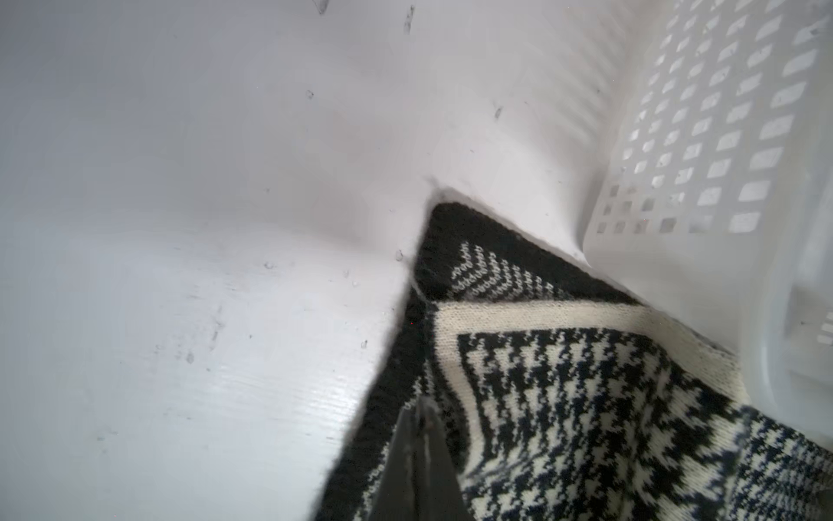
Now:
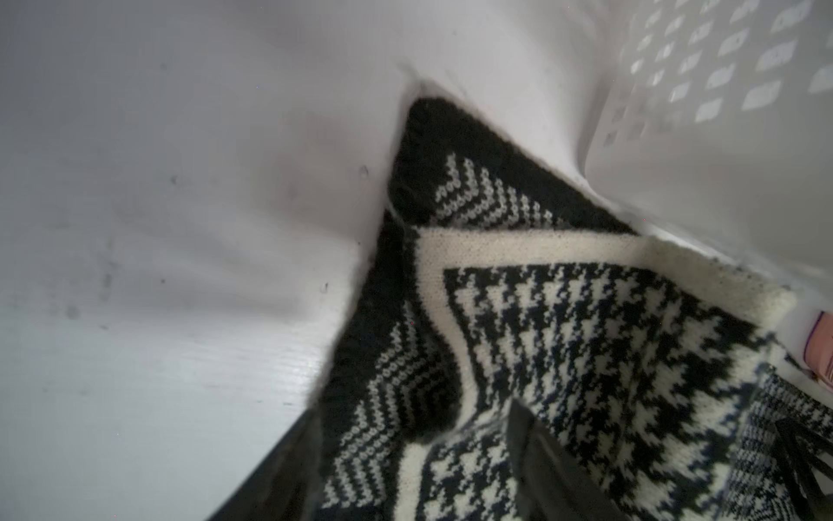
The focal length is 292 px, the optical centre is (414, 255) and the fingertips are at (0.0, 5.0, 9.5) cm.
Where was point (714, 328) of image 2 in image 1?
[696, 398]
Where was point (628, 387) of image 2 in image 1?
[631, 445]
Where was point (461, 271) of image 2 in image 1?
[472, 336]
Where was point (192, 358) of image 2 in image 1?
[265, 396]
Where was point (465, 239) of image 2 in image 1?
[475, 310]
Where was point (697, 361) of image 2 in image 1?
[684, 427]
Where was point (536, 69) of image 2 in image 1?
[537, 171]
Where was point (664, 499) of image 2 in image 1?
out of view
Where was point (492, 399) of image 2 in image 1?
[497, 450]
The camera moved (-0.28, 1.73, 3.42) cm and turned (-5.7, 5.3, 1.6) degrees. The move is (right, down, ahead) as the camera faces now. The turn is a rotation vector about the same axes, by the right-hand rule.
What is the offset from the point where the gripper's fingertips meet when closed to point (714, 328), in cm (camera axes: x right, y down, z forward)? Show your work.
In image 1: (696, 398)
Lens distortion: small
With the camera's turn undone = (696, 398) rotated by (5.7, -5.3, -1.6) degrees = (642, 348)
Parallax in x = 642 - 714 = -72 px
Pixels from centre = 642 - 414 = 228 px
Depth = (focal length × move right - pixels from centre × move ahead) / parallax = (292 × (-0.28) - 228 × 3.42) / (-72) = (-81.76 - 779.76) / (-72) = -861.52 / (-72) = 12.0 cm
Right of the camera ≈ 12.3 cm
Down from the camera ≈ 2.8 cm
Offset = (right, down, depth) - fingertips = (12.3, 2.8, 12.0) - (0.0, 5.0, 9.5) = (12.3, -2.2, 2.5) cm
Would the fingertips close on that exact spot? no
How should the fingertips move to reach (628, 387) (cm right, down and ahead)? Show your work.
In image 1: (631, 445)
Lens distortion: small
With the camera's turn undone = (631, 445) rotated by (5.7, -5.3, -1.6) degrees = (586, 391)
Parallax in x = 586 - 628 = -42 px
Pixels from centre = 586 - 414 = 172 px
Depth = (focal length × move right - pixels from centre × move ahead) / parallax = (292 × (-0.28) - 172 × 3.42) / (-42) = (-81.76 - 588.24) / (-42) = -670 / (-42) = 16.0 cm
Right of the camera ≈ 11.7 cm
Down from the camera ≈ 6.8 cm
Offset = (right, down, depth) - fingertips = (11.7, 6.8, 16.0) - (0.0, 5.0, 9.5) = (11.7, 1.8, 6.5) cm
Would the fingertips close on that exact spot? no
